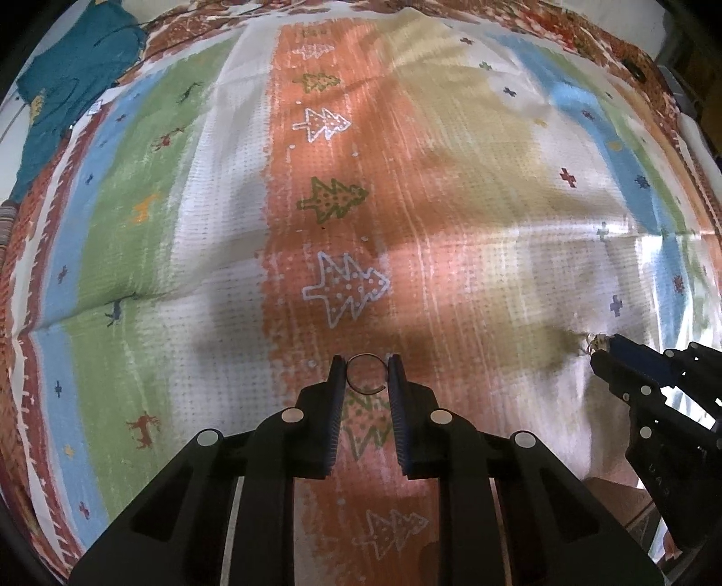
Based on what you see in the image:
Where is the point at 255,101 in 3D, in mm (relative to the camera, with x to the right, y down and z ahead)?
(-94, -168, 180)

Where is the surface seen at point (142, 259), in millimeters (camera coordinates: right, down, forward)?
(-150, -25, 140)

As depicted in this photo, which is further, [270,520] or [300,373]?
[300,373]

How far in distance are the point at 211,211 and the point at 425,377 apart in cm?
16.2

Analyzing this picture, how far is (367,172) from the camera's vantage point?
16.4 cm

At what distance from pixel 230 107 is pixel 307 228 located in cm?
15.4

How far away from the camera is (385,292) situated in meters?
0.138

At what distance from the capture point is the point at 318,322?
137mm

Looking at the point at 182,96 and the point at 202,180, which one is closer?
the point at 202,180

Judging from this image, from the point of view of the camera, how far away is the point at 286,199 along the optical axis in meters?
0.158

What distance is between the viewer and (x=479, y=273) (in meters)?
0.144

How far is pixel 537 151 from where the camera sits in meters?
0.171

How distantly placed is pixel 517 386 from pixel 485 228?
0.091m

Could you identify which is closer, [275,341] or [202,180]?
[275,341]

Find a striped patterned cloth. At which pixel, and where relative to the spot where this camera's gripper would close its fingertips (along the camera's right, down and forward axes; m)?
(226, 226), offset (-0.085, -0.078, 0.020)

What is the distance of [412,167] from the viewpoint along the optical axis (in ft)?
0.535

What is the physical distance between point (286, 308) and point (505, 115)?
0.777ft

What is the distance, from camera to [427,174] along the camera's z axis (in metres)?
0.161

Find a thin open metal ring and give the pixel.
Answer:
(366,373)
